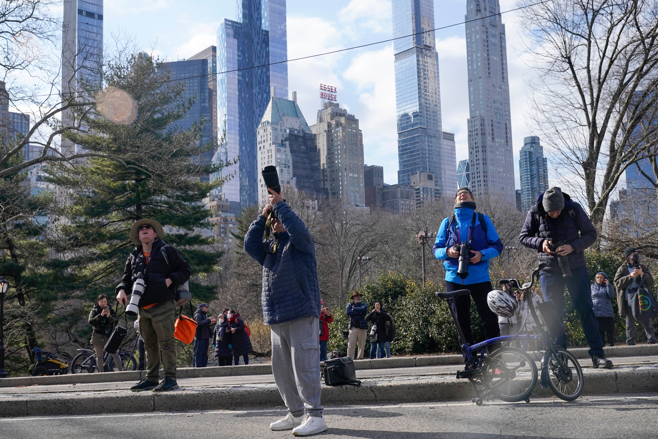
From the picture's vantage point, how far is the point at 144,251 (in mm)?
6594

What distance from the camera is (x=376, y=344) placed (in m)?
15.1

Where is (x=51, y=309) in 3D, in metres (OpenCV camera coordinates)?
(-12.45, 4.02, 25.27)

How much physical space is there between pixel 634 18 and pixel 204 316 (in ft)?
56.2

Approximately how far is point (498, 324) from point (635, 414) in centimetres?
169

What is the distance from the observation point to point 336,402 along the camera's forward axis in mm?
5633

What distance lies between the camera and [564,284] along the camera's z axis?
5.54 metres

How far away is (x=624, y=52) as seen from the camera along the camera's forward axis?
19672 millimetres

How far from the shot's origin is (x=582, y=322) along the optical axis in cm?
545

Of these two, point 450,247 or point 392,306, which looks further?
point 392,306

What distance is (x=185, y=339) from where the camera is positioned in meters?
6.18

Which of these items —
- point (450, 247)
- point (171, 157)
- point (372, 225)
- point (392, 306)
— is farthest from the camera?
point (372, 225)

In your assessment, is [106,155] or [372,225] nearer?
[106,155]

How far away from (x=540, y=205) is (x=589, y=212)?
15829 millimetres

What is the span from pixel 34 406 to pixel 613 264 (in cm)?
1419

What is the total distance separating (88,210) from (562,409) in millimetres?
25120

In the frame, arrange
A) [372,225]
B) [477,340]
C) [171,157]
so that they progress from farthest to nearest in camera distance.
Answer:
[372,225] > [171,157] > [477,340]

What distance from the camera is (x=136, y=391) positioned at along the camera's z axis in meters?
6.25

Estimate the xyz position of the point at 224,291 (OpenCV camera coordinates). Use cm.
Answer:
(-884, 612, 4772)

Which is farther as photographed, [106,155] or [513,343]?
[106,155]

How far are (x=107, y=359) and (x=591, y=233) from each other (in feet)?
43.5

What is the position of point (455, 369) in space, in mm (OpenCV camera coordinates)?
(1803, 2132, 8023)

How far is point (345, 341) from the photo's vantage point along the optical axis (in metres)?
17.9
